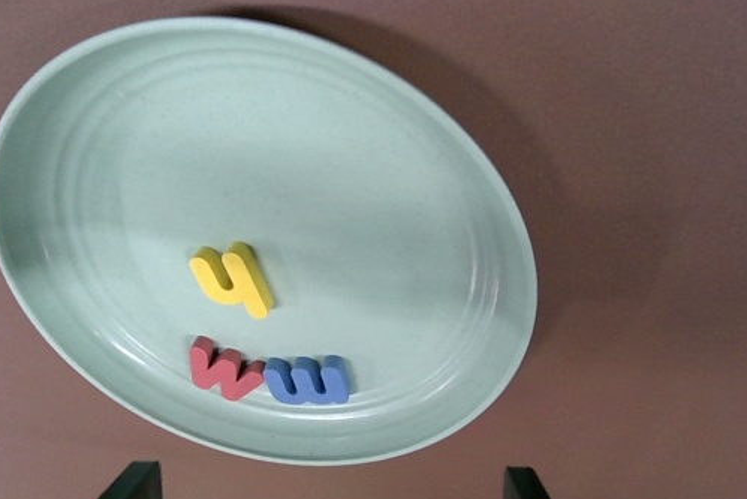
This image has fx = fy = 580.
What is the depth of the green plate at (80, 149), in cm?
19.0
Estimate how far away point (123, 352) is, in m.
0.264
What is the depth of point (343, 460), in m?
0.266
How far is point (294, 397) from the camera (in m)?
0.267
